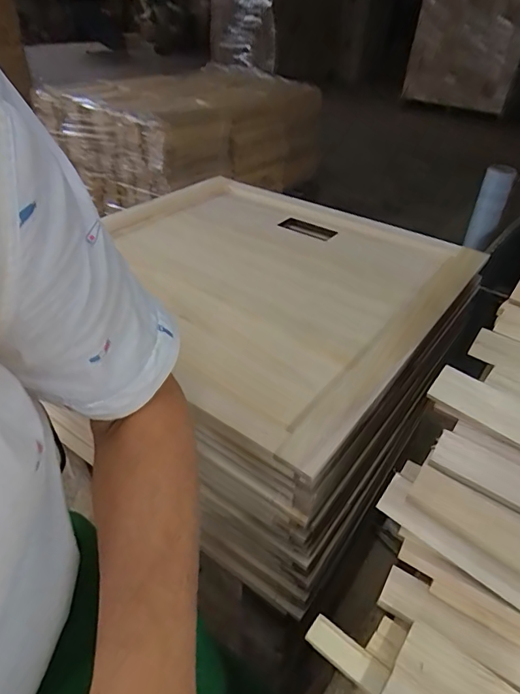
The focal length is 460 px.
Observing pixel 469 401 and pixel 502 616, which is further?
pixel 469 401

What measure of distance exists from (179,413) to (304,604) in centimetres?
31.6

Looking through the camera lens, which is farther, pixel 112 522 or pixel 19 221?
pixel 112 522

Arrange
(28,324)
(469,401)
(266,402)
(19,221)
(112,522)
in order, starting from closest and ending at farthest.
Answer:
(19,221), (28,324), (112,522), (469,401), (266,402)

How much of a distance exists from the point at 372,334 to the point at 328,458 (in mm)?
178

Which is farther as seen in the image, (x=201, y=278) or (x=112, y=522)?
(x=201, y=278)

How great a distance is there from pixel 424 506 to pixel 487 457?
0.058 m

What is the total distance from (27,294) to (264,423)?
0.723ft

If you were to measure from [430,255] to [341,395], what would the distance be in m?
0.327

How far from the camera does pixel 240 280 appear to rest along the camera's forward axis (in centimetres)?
57.1

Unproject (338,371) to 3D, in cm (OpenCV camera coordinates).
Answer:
(7.5, 2.3, 43.6)

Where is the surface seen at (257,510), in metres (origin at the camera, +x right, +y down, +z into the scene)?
(-0.002, 0.154, 0.431)

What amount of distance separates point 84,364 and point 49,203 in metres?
0.082

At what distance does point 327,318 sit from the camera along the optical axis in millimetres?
509

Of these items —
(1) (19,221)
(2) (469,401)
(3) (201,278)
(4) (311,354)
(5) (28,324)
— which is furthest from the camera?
(3) (201,278)

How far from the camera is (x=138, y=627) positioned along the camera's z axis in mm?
204

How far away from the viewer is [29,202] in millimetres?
191

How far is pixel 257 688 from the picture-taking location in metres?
0.603

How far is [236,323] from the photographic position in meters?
0.503

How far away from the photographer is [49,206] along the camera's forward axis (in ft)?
0.655

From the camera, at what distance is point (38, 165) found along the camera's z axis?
7.72 inches

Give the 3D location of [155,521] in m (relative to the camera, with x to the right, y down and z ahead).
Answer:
(-0.057, 0.095, 0.247)

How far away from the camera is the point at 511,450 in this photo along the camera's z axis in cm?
29.6
